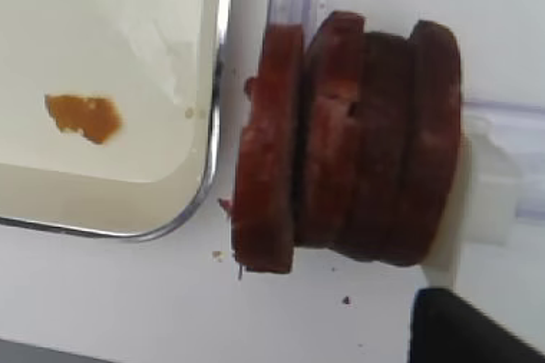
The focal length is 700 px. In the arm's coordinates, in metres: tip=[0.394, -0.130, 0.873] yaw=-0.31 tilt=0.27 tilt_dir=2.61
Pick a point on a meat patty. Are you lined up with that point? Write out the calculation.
Meat patty: pixel (261, 207)
Going straight down, the gripper lands at: (222, 243)
Gap right in the image ≈ 0.008 m
Gap up in the image ≈ 0.010 m
Image right, in the arm's axes = (cos(yaw), sin(yaw)) = (cos(-0.31), sin(-0.31)) = (0.952, -0.305)
Image up, in the arm's axes = (-sin(yaw), cos(yaw)) = (0.305, 0.952)
Move = gap right × image right + gap up × image up = 0.008 × (0.952, -0.305) + 0.010 × (0.305, 0.952) = (0.011, 0.007) m
New position = tip + move = (0.394, -0.130) + (0.011, 0.007) = (0.405, -0.123) m
Length of the move = √(0.011² + 0.007²) = 0.013 m
Lined up (within 0.02 m)? 0.013 < 0.02, so yes
